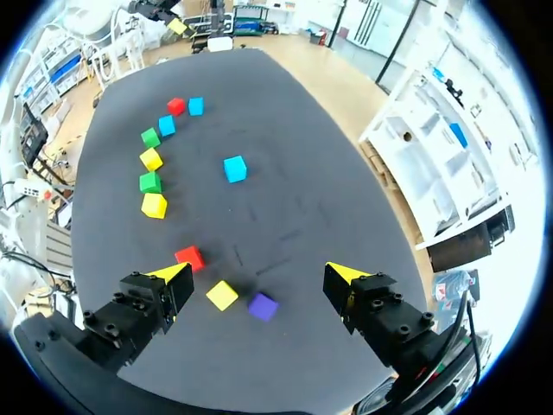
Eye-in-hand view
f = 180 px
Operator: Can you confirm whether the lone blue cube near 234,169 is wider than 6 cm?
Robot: nope
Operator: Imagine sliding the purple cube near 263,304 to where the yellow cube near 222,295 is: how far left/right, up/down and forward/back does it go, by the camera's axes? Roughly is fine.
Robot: left by 5 cm; up by 1 cm; back by 0 cm
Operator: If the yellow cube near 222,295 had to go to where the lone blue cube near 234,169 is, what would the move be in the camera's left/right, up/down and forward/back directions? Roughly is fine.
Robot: right by 1 cm; up by 17 cm; forward by 8 cm
